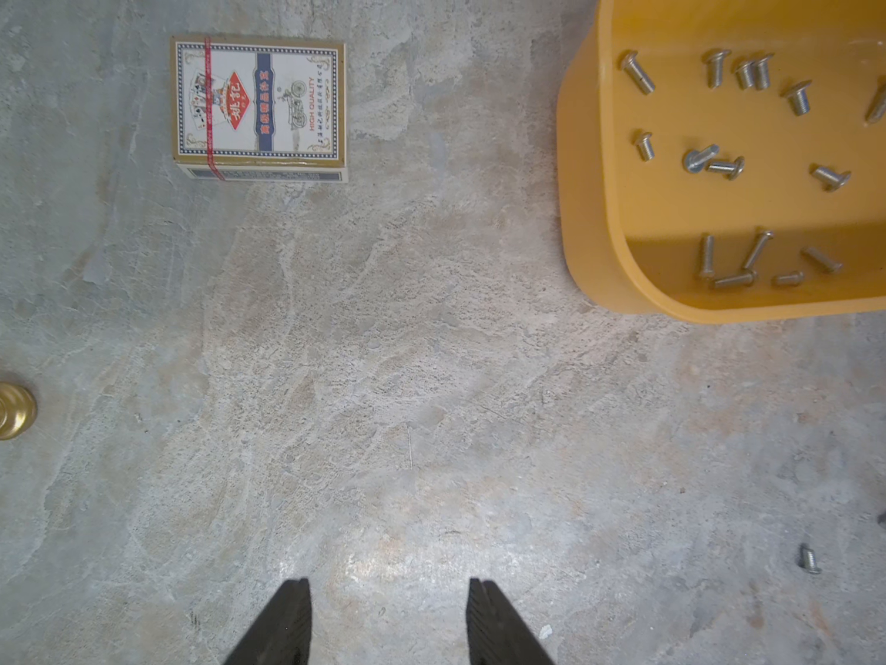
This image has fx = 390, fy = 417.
Edge to edge, the box at pixel (275, 79) spans 8.5 cm.
The direct distance between the short screw at pixel (628, 64) and the box at pixel (275, 79) works out to 19.2 cm.
